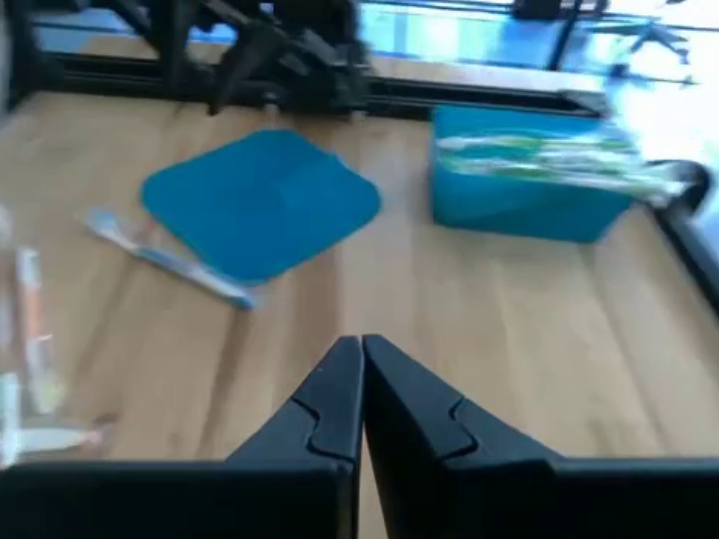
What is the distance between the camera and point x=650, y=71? 118.2 inches
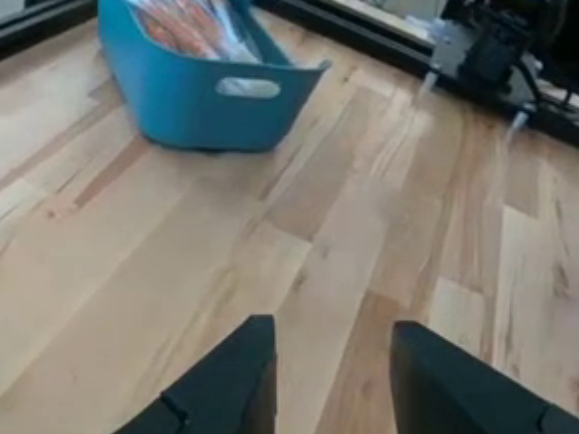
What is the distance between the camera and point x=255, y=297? 15.0 inches
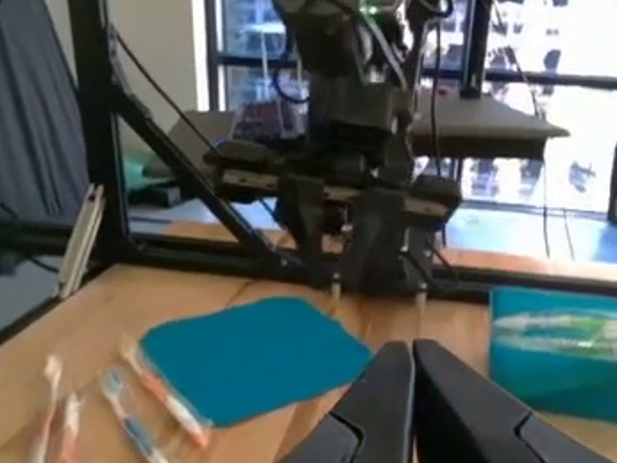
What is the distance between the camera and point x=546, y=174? 128.6 inches
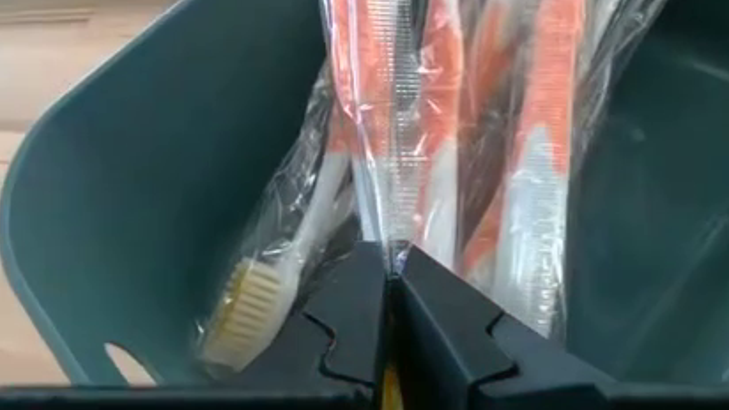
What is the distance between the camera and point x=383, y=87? 4.2 inches
